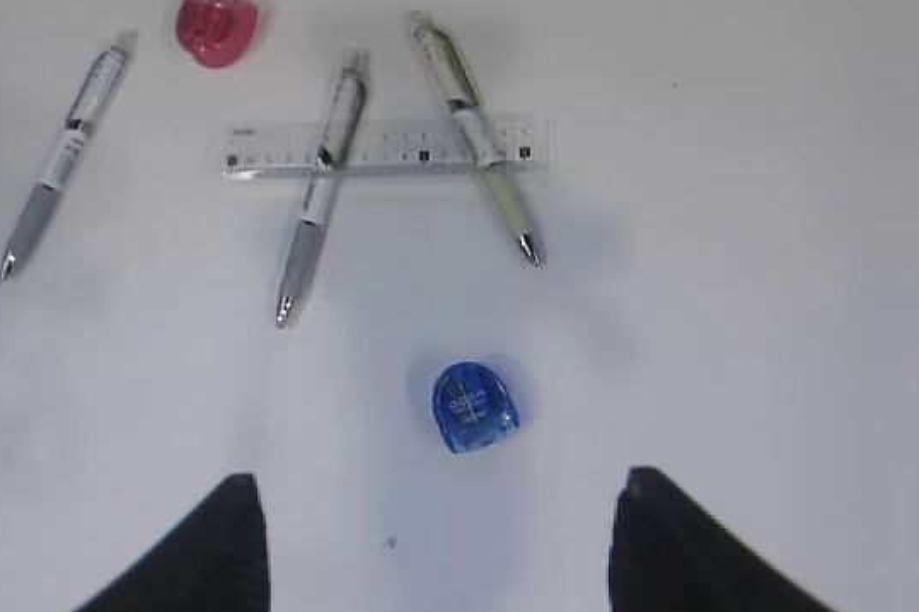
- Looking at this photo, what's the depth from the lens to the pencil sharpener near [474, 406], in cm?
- Around 38.5 cm.
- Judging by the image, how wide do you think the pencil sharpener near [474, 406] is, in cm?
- Around 3.6 cm.
